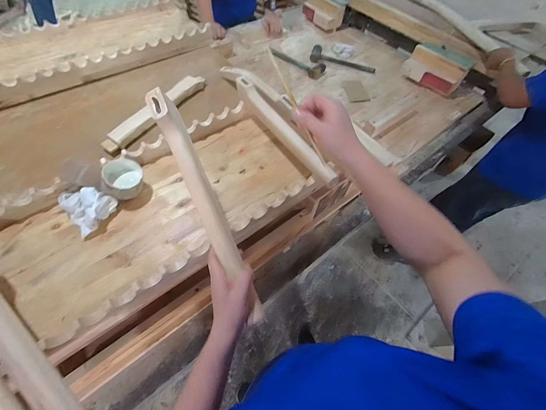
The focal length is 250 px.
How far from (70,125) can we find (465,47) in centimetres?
158.1

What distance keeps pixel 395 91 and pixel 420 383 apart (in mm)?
1211

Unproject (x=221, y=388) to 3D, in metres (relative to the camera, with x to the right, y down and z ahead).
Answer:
(-0.070, 0.252, 0.343)

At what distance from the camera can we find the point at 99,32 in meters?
1.009

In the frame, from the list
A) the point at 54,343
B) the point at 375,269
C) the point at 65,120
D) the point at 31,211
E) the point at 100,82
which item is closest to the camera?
the point at 54,343

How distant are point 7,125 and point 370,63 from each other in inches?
58.44

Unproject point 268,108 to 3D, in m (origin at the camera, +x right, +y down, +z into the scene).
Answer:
(-0.011, -0.257, 0.665)

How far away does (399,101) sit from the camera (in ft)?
3.380

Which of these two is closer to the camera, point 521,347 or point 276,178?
point 521,347

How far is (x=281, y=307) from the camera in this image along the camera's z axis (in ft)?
4.434

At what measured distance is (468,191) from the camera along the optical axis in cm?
113.1

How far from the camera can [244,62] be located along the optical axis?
4.062 ft

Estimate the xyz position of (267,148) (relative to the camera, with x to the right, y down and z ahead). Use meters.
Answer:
(-0.016, -0.160, 0.707)

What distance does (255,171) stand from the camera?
664 mm

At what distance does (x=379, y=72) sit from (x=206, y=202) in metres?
1.233

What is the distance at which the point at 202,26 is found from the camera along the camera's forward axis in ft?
3.248

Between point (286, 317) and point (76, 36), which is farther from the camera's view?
point (286, 317)

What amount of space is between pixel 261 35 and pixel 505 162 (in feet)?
4.163

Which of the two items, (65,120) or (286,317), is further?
(286,317)

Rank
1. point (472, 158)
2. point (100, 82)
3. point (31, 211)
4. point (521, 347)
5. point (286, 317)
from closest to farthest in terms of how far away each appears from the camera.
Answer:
point (521, 347)
point (31, 211)
point (100, 82)
point (286, 317)
point (472, 158)

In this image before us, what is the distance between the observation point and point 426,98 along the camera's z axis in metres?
1.075

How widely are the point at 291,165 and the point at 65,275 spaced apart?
55.1 centimetres

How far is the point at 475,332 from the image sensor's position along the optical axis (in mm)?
243
